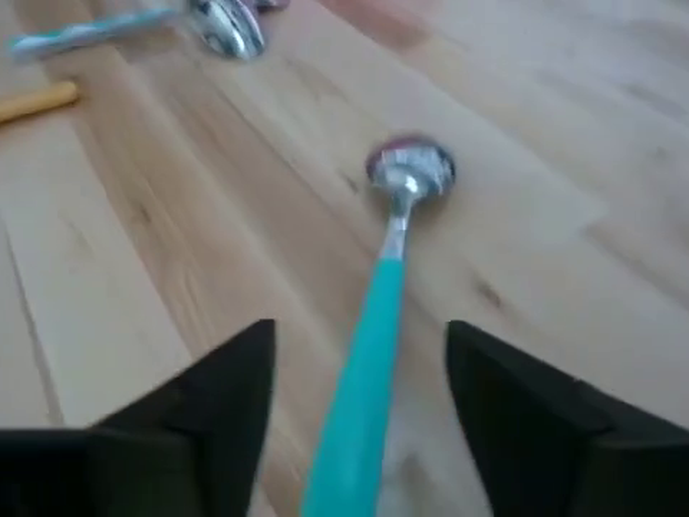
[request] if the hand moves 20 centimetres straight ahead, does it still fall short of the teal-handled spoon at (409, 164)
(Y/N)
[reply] N
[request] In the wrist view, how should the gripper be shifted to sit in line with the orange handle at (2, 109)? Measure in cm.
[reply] Shift it 17.5 centimetres to the left and 4.5 centimetres up.
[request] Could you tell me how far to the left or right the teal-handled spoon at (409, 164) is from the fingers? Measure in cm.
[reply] 2.8 centimetres to the right, more or less.
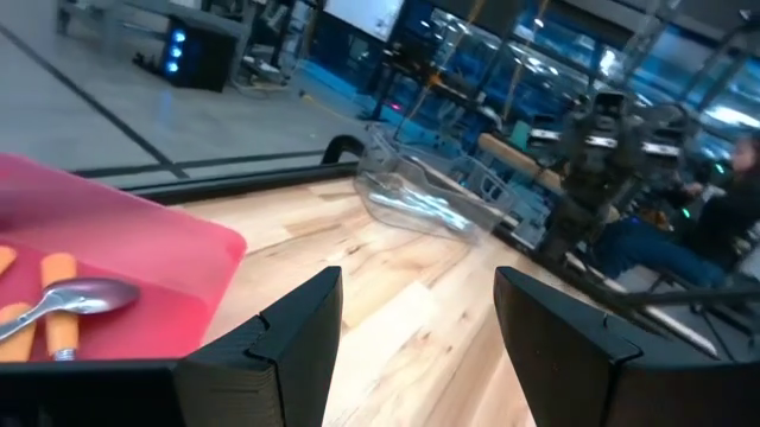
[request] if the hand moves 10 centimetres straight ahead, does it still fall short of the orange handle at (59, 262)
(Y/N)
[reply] Y
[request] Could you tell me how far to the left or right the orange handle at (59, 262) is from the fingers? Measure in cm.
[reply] 24.2 centimetres to the left, more or less.
